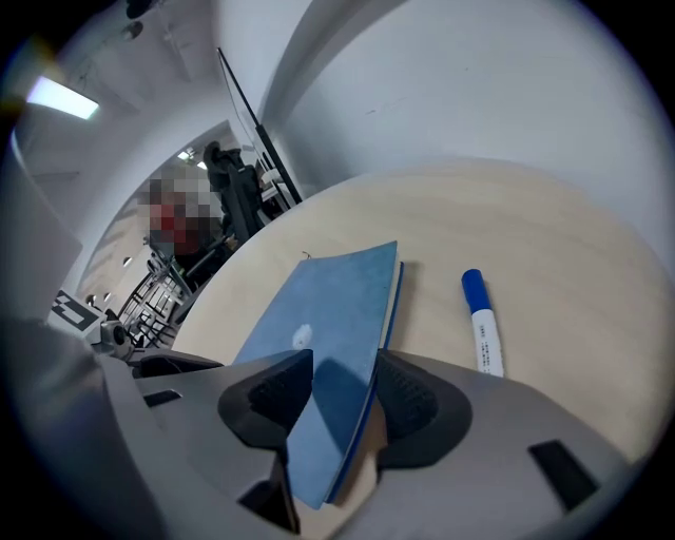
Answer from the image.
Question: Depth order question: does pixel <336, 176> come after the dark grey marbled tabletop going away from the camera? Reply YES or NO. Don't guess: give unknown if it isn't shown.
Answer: unknown

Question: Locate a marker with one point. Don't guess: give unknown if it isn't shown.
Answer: <482, 322>

